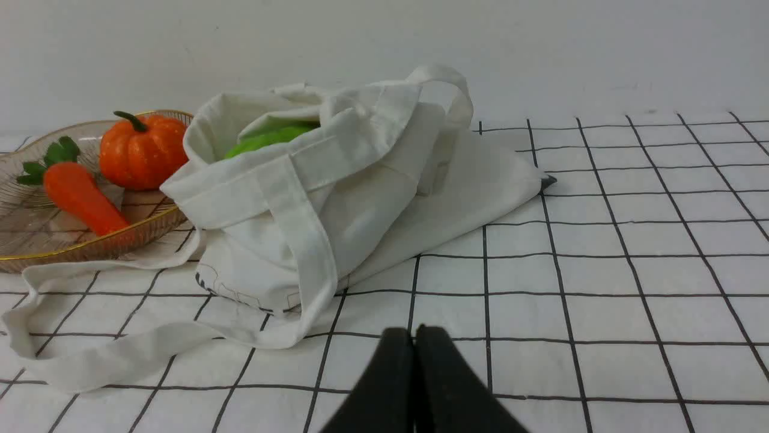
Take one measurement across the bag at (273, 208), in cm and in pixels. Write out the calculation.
Physical span ≈ 38.6 cm
Opposite edges: (23, 364), (466, 89)
Span in pixels = √((466 − 23)² + (364 − 89)²) = 521 px
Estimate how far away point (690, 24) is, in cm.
53.4
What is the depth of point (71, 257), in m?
0.396
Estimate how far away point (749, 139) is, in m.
0.527
